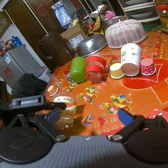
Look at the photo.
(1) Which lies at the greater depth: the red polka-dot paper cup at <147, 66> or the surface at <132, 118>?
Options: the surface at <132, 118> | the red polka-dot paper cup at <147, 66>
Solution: the red polka-dot paper cup at <147, 66>
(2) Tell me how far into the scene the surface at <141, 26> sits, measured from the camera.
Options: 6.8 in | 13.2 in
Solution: 13.2 in
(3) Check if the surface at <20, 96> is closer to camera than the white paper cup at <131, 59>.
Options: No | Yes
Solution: No
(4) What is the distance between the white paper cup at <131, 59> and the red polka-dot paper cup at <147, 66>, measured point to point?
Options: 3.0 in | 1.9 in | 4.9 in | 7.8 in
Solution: 1.9 in
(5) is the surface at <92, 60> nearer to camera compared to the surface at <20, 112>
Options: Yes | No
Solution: No
